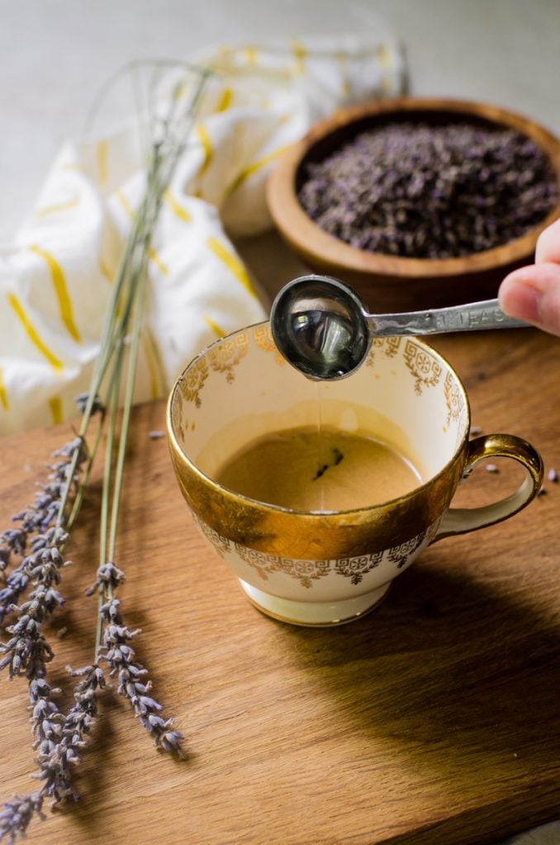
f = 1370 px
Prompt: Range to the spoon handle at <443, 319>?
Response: Maybe 39.6 cm.

